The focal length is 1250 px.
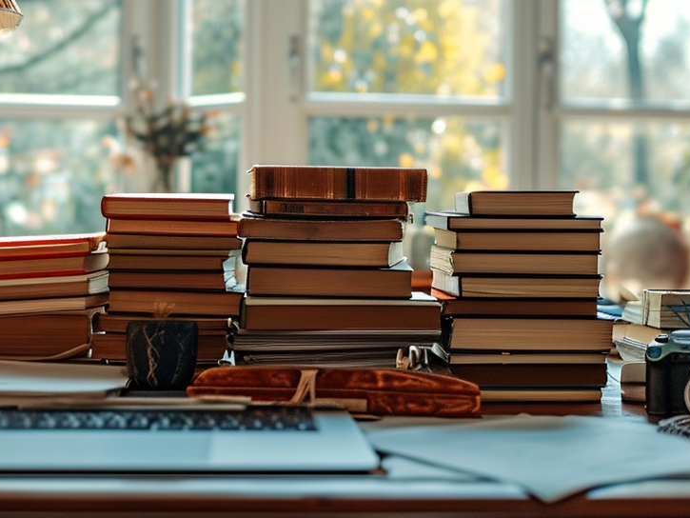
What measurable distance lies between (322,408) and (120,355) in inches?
11.4

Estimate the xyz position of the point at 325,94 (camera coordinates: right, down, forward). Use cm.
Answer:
(-6, -45, 345)

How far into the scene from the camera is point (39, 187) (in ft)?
11.3

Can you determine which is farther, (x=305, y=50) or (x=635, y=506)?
(x=305, y=50)

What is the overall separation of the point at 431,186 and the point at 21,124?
1157mm

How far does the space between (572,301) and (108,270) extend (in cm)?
53

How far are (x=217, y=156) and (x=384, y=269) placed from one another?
2078 millimetres

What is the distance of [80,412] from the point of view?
1.18m

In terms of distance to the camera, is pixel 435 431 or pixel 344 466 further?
pixel 435 431

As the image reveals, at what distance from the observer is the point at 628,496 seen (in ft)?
3.10

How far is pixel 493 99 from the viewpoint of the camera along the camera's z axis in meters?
3.55

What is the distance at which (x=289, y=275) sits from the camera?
1.40 metres

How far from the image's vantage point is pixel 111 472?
37.4 inches

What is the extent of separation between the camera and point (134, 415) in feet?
3.84

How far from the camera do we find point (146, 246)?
1.40 m

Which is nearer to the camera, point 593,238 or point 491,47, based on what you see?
point 593,238

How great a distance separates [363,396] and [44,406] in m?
0.32

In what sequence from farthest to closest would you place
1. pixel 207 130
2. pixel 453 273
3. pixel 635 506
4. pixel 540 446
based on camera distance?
pixel 207 130 → pixel 453 273 → pixel 540 446 → pixel 635 506

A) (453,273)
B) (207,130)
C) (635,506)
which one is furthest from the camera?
(207,130)

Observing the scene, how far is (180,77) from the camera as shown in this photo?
11.3 ft

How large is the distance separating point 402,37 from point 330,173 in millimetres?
2152

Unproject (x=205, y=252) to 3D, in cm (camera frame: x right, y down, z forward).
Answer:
(-16, -1, 141)

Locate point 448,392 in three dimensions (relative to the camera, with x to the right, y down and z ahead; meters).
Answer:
(0.10, 0.14, 1.28)
